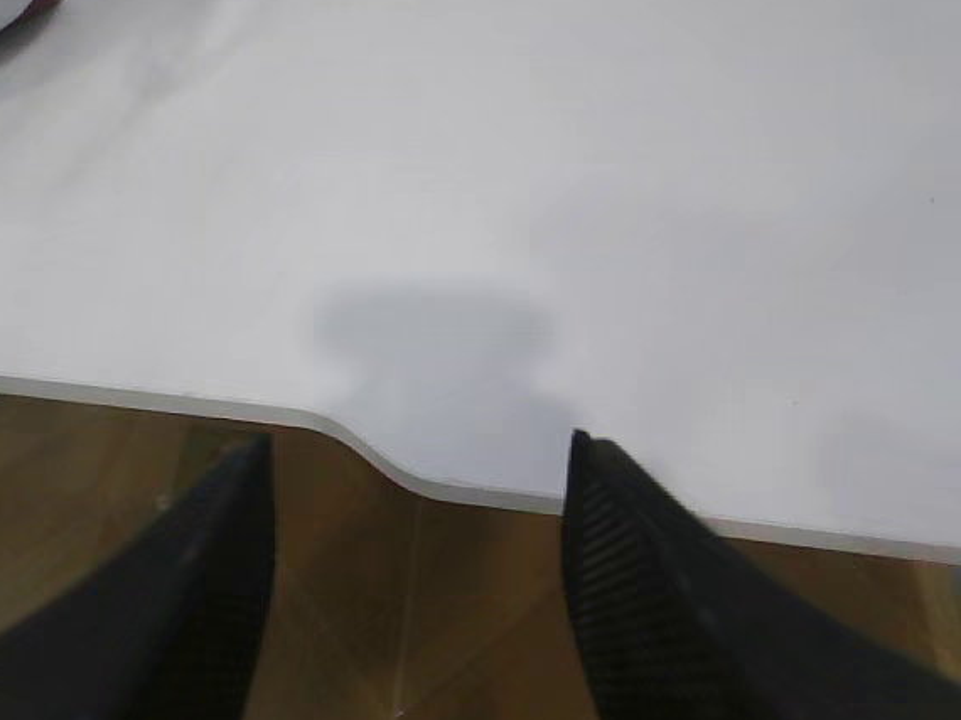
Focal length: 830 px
The curved notch at (373, 444) sits 216mm from the gripper's fingertips.
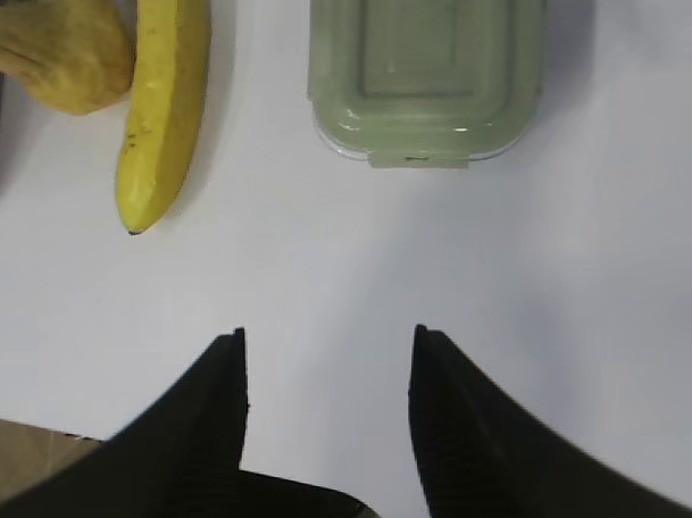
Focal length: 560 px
The lunch box at (426, 74) sits 168mm from the gripper's fingertips.
